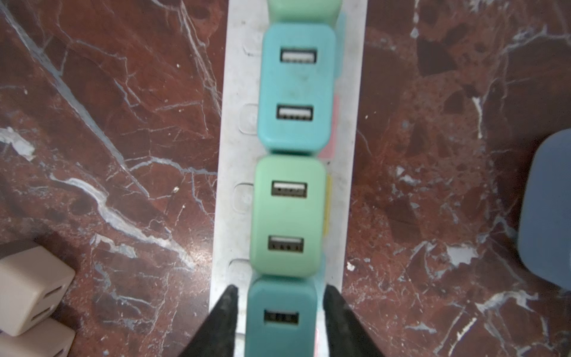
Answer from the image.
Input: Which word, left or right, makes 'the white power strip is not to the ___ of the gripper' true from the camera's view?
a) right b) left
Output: b)
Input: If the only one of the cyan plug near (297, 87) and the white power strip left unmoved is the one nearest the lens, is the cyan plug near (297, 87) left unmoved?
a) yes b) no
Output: a)
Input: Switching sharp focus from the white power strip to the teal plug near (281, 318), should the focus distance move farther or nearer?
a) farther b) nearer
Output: b)
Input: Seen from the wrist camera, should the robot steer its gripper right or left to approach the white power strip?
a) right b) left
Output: a)
